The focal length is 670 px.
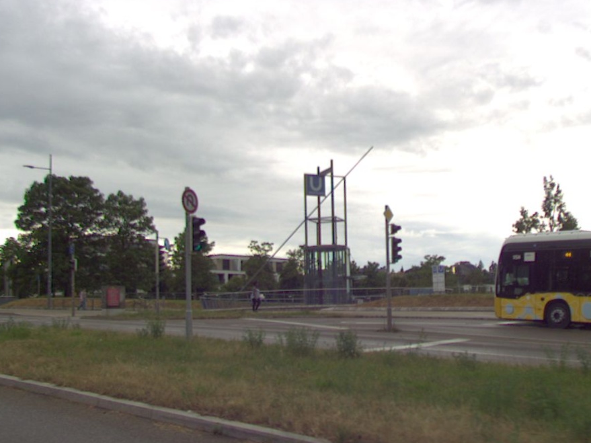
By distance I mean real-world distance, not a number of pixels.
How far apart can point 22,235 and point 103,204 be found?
9.23 m

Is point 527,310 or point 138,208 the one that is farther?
point 138,208

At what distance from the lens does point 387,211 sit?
883 inches

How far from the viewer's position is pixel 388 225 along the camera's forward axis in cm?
2242

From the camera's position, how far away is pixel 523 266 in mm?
23814

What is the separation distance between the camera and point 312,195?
54.4 meters

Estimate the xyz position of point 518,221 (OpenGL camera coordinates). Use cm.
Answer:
(1329, -2, -3922)

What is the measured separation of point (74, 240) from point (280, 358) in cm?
6466

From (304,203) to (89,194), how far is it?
3317 cm

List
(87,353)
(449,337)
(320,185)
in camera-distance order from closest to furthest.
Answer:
(87,353) < (449,337) < (320,185)

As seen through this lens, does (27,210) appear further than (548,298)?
Yes

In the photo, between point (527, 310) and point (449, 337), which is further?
point (527, 310)

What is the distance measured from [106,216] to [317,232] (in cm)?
2951

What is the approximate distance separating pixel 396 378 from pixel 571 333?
50.7 ft

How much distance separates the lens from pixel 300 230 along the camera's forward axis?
5333 centimetres

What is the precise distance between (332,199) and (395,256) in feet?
103

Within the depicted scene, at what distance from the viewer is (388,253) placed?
22304mm

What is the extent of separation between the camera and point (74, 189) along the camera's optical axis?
7590cm

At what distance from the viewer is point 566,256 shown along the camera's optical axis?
74.0ft

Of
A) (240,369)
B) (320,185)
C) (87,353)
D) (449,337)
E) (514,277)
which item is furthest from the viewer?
(320,185)

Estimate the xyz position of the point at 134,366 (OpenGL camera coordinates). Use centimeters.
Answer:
(-264, -234, -1112)

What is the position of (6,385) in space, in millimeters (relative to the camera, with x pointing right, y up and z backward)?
(-4209, -2343, -9974)

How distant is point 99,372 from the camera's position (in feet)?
35.3
